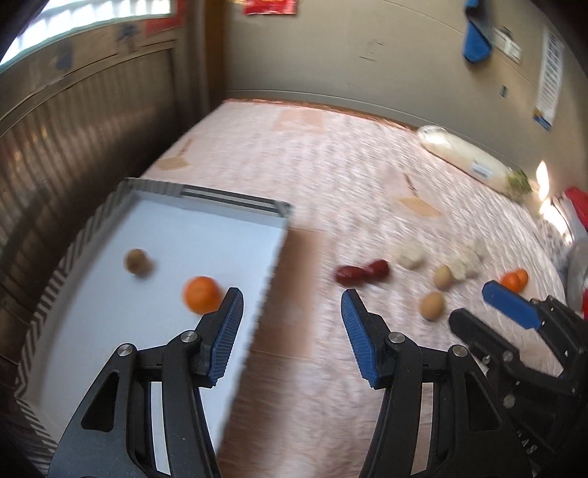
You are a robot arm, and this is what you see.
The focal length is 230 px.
Depth reading at the small brown fruit at <136, 261>?
a) 41 cm
b) 18 cm
c) 27 cm
-> b) 18 cm
Depth reading at point <243, 336>?
a) 17 cm
b) 9 cm
-> a) 17 cm
Depth reading at the long wrapped white radish at <463, 154>?
a) 35 cm
b) 63 cm
-> a) 35 cm
Depth reading at point <393, 170>?
a) 34 cm
b) 16 cm
-> a) 34 cm
